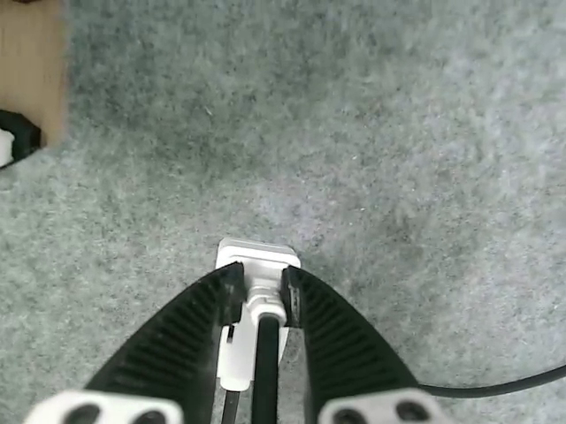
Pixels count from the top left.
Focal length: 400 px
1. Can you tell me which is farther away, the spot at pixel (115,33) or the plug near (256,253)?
The plug near (256,253).
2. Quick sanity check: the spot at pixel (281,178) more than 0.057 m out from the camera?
Yes.
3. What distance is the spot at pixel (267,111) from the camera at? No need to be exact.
12 cm.
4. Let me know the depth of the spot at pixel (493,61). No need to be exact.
11 cm.
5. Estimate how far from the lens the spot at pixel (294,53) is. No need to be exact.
11 cm.
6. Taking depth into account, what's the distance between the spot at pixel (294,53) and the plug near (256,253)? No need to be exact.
6 cm.
